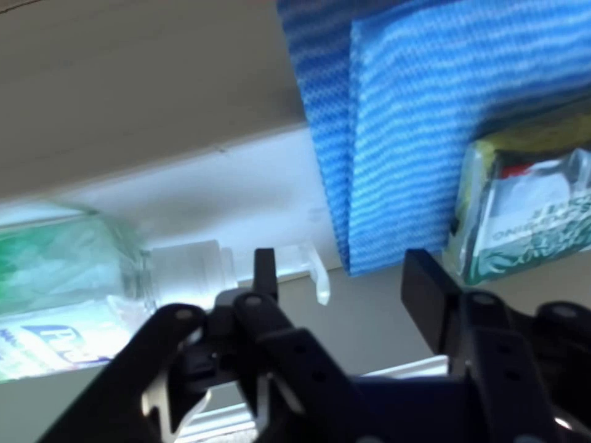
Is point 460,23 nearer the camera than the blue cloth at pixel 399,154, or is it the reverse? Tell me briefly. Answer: Point 460,23 is nearer.
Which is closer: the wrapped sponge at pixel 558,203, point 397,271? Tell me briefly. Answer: Should be the wrapped sponge at pixel 558,203.
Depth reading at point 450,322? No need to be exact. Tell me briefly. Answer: About 133 millimeters from the camera.
